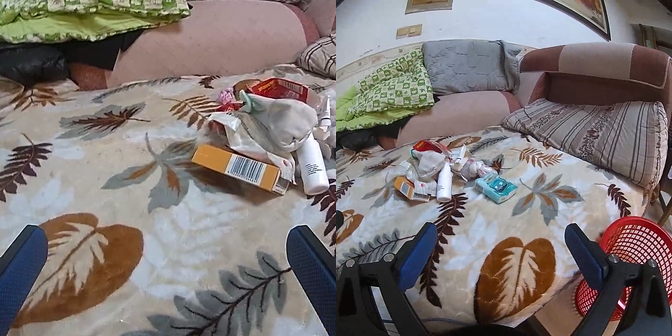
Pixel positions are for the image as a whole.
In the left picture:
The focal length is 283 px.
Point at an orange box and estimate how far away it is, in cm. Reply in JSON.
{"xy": [238, 169], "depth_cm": 28.7}
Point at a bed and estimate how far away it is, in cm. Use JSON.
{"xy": [95, 162], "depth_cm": 35.2}
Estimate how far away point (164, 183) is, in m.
0.314
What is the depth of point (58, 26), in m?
0.577
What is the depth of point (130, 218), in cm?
26.2
